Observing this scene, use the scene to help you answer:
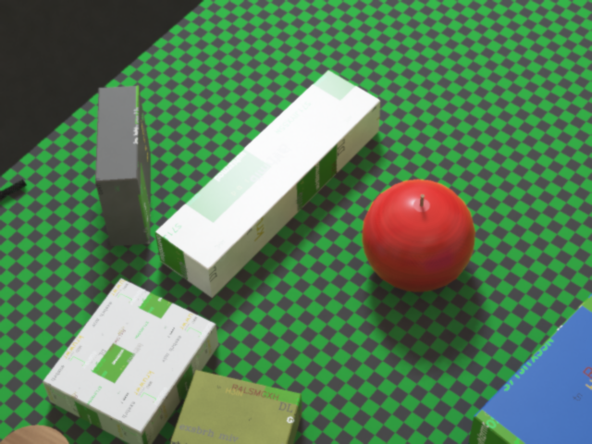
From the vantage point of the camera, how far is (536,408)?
723mm

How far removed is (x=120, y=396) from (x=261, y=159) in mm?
200

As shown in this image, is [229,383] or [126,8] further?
[126,8]

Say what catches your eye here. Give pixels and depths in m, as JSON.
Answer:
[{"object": "box", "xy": [267, 183], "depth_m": 0.874}]

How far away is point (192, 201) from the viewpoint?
86.7 cm

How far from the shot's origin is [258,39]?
1004 mm

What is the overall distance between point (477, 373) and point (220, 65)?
0.33 meters

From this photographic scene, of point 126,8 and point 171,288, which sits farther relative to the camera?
point 126,8

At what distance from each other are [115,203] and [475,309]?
0.25 m

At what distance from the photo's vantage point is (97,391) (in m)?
0.79

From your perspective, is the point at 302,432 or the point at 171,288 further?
the point at 171,288

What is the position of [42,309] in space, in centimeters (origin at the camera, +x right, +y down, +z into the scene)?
(-17.3, 6.0, 86.1)

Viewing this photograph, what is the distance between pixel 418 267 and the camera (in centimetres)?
81.6

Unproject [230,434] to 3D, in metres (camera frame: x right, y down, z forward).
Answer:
(-0.040, 0.130, 0.774)

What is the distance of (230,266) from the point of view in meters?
0.86

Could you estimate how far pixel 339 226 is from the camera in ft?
2.94

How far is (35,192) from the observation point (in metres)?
0.92

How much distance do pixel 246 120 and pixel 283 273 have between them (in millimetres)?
141
